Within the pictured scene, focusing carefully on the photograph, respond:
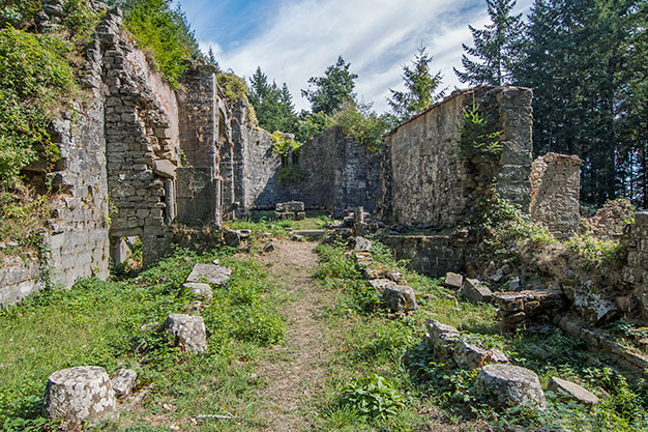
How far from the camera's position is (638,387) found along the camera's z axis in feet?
14.6

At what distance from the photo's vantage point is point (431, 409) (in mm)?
3784

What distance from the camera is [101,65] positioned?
8.85 m

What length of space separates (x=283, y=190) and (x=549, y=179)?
1639cm

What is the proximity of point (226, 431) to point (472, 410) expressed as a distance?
88.1 inches

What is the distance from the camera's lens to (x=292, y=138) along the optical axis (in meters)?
26.6

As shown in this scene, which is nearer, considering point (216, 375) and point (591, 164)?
point (216, 375)

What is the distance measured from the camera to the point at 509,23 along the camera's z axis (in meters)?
27.4

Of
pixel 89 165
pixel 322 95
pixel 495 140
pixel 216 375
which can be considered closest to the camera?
pixel 216 375

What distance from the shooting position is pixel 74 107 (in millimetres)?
7536

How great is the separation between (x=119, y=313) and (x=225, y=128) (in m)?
12.0

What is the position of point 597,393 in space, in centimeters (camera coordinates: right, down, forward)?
(299, 194, 430)

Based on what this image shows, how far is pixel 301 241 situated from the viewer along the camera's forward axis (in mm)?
12530

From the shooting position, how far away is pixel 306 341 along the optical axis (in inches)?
220

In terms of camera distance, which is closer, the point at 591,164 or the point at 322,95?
the point at 591,164

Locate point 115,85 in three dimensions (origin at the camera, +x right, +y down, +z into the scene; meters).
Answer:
(-5.17, -3.23, 9.02)

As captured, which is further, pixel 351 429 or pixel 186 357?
pixel 186 357

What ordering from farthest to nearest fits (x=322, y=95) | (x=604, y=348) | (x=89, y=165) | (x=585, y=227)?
(x=322, y=95) > (x=585, y=227) > (x=89, y=165) > (x=604, y=348)

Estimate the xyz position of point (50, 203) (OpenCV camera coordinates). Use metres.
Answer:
(-5.11, -0.23, 6.82)

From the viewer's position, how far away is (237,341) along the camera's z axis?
529 centimetres

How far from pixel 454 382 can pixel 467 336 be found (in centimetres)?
99

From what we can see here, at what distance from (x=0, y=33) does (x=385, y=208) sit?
13.5m

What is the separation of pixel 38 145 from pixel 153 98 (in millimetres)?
3739
